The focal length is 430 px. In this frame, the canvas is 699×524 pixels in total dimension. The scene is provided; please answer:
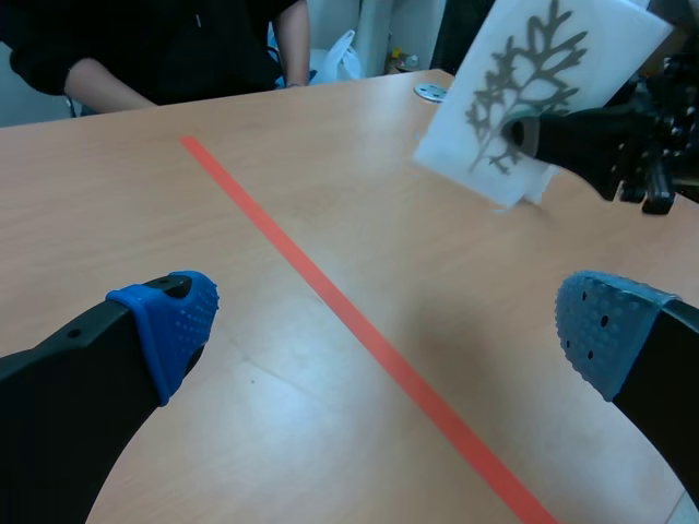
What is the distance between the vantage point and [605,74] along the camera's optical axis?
0.257 m

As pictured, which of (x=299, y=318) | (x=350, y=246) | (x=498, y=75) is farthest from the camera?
(x=350, y=246)

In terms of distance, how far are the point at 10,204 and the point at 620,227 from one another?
0.692 meters

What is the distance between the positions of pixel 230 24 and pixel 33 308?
2.329 feet

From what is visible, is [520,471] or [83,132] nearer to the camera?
[520,471]

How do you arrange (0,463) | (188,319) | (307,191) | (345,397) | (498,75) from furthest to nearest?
(307,191) → (345,397) → (498,75) → (188,319) → (0,463)

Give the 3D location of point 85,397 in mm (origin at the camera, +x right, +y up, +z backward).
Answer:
(-45, -21, -72)

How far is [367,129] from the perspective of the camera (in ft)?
2.103

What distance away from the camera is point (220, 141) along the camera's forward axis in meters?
0.547

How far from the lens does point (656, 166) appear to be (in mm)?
237

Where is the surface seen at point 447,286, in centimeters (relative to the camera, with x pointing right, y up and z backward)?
(9.1, -1.6, -41.9)

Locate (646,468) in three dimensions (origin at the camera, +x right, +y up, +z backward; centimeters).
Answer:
(21.4, -14.5, -31.1)

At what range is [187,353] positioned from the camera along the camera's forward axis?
100mm

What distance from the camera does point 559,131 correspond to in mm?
267

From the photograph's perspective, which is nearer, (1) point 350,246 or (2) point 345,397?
(2) point 345,397

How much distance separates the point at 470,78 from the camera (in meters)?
0.289

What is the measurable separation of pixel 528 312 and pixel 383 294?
0.141 m

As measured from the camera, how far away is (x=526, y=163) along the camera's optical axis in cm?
30.9

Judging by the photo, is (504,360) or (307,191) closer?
(504,360)

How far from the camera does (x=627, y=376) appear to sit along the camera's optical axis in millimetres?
90

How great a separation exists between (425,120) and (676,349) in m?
0.675

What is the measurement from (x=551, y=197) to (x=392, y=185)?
8.87 inches

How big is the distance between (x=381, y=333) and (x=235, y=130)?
0.368 metres
